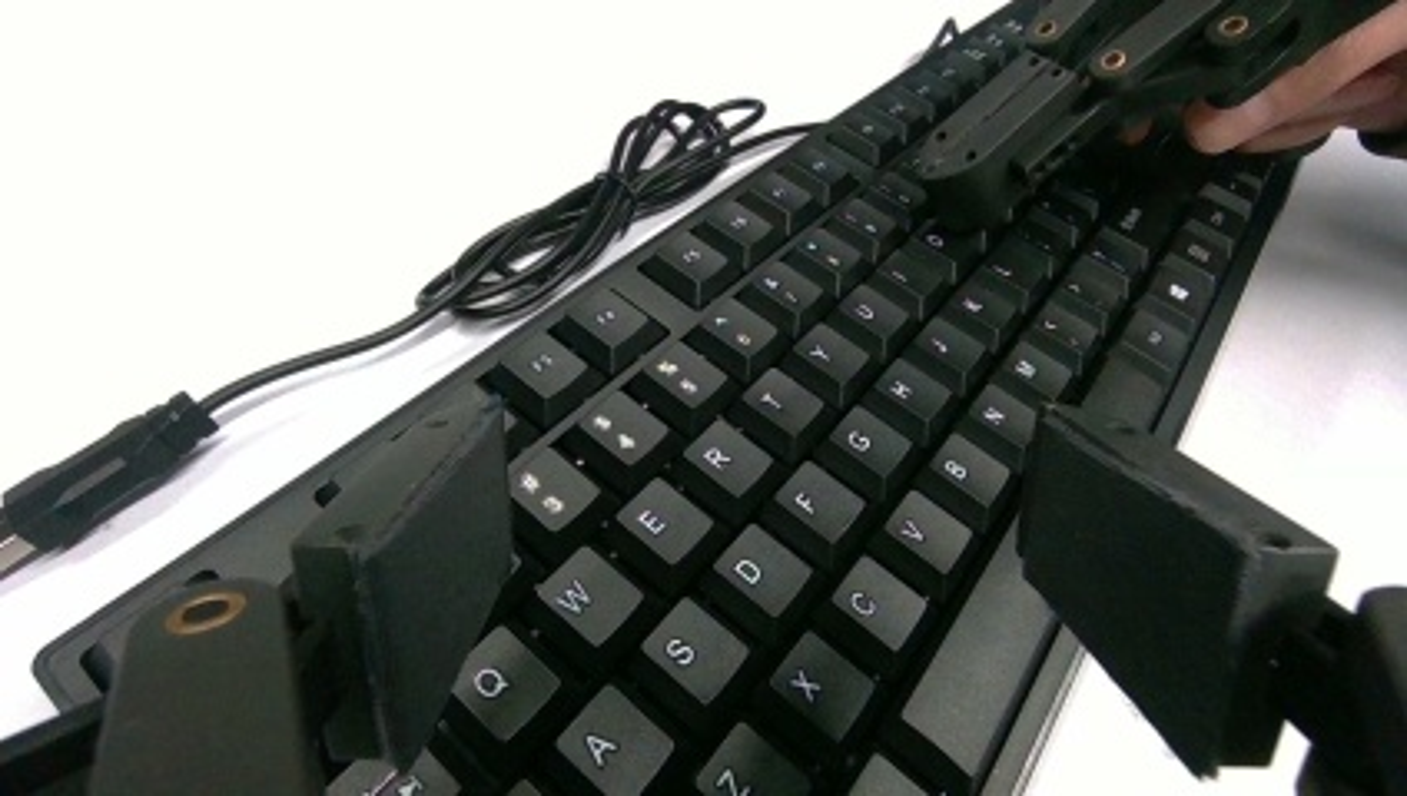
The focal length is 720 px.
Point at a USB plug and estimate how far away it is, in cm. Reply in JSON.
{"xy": [61, 502], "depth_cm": 12.9}
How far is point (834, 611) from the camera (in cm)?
12.5
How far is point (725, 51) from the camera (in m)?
0.289
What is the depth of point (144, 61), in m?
0.236
